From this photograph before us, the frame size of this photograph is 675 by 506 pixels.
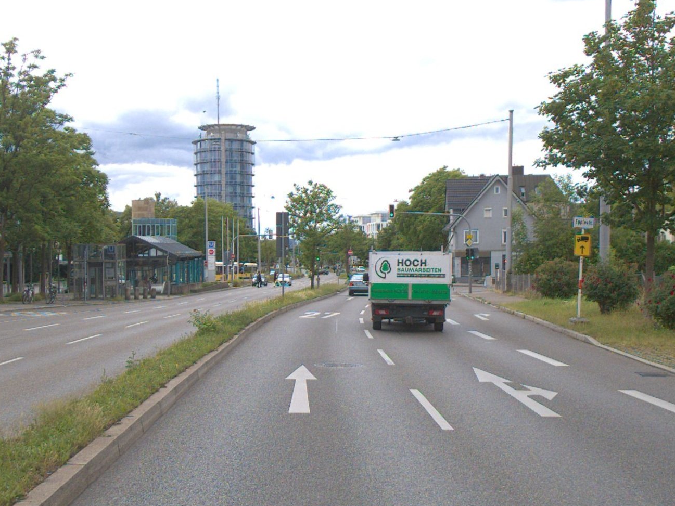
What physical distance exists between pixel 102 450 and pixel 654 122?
797 inches

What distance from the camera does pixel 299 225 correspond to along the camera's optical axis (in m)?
57.0

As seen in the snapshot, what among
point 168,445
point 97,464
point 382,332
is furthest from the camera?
point 382,332

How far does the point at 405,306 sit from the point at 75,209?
37557mm

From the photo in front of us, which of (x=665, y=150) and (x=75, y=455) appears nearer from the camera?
(x=75, y=455)

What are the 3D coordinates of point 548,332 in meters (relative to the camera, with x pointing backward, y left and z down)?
(-22.39, -5.60, 2.02)

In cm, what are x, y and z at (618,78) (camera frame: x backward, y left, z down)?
(-2109, -695, -412)

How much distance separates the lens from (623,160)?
22.2 m

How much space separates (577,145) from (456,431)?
1792 cm

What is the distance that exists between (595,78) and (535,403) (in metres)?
15.0

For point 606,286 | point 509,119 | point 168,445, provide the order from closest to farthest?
point 168,445 → point 606,286 → point 509,119

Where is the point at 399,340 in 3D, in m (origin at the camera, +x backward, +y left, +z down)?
(-19.82, -1.46, 1.98)

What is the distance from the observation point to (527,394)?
36.5 ft

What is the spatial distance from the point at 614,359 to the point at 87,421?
11.2 metres

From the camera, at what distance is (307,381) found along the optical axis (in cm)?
1202

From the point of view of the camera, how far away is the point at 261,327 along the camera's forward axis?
23421 millimetres

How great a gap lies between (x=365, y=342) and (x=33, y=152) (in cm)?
3844

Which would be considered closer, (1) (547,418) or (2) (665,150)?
(1) (547,418)

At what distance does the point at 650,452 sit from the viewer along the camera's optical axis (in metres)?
7.52

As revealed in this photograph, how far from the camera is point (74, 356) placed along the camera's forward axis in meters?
16.2

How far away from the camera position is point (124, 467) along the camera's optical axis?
6.65 metres

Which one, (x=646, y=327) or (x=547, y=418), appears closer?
(x=547, y=418)

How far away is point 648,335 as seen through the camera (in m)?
18.4
